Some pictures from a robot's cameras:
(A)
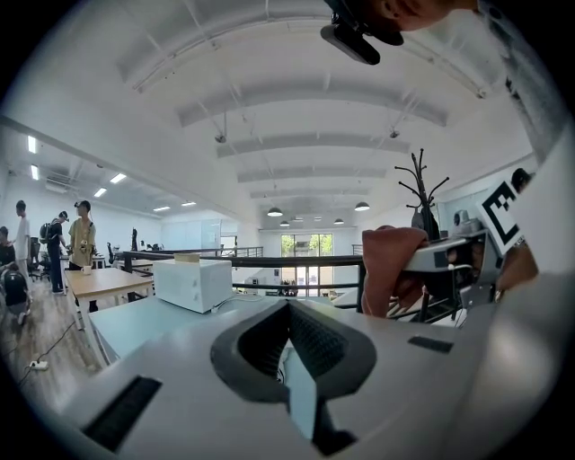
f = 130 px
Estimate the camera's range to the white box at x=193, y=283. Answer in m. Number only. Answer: 0.58
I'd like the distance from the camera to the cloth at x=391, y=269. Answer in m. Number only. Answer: 0.15
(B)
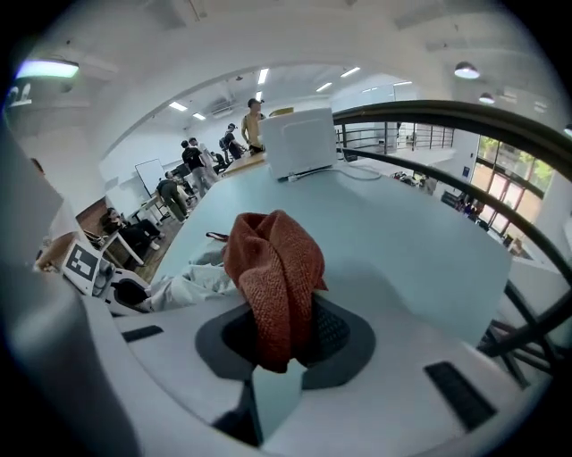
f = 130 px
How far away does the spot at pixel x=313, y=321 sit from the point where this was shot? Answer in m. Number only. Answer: 0.08
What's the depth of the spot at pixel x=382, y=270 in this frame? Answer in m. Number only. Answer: 0.18
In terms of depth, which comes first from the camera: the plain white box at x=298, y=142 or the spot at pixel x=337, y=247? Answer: spot at pixel x=337, y=247
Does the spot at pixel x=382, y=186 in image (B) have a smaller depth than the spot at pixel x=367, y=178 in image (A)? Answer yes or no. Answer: yes
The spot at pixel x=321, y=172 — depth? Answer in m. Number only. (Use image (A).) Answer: 4.18
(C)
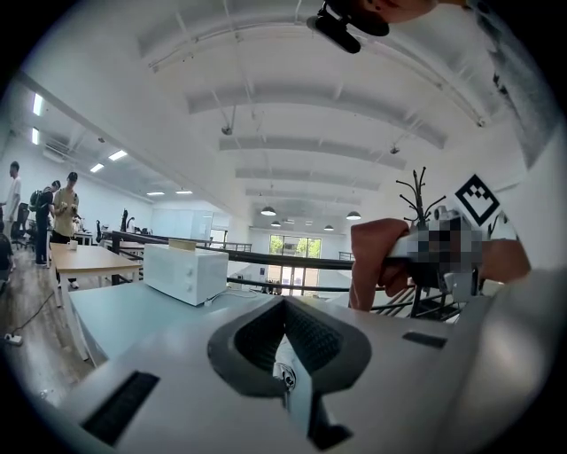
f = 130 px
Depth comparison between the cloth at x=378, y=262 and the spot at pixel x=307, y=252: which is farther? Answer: spot at pixel x=307, y=252
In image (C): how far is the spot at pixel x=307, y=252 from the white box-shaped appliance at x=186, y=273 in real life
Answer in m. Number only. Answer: 5.53
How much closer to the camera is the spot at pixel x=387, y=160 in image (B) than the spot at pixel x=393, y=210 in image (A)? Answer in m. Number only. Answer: 4.04
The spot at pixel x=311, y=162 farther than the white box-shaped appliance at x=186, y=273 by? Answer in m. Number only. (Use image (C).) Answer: 3.18
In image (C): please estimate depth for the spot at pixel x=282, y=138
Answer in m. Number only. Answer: 3.05
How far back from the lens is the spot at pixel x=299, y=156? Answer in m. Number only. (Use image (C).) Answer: 3.50
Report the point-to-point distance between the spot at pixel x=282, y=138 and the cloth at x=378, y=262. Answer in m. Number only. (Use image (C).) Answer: 3.76
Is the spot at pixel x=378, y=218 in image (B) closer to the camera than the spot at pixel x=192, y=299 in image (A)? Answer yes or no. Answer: yes
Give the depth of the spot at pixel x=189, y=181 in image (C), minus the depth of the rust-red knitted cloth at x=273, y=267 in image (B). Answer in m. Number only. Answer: 2.45
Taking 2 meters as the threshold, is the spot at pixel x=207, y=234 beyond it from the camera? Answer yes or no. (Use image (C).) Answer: yes
